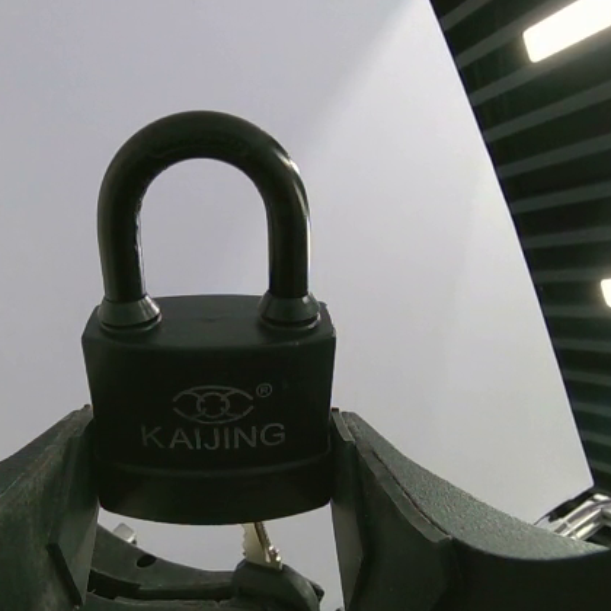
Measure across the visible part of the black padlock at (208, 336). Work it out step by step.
Physical size ≈ 8.6 cm
Edge pixels: (208, 112), (208, 522)
Apparent size = 522 − 112 = 410 px
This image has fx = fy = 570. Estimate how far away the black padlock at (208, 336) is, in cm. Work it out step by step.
Depth = focal length × physical size ÷ apparent size = 570 × 8.6 ÷ 410 = 12.0 cm
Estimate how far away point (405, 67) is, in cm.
76.1
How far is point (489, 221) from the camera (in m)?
0.81
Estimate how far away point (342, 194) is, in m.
0.75
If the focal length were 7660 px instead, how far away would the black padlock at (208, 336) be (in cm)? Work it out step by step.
Depth = focal length × physical size ÷ apparent size = 7660 × 8.6 ÷ 410 = 160.7 cm
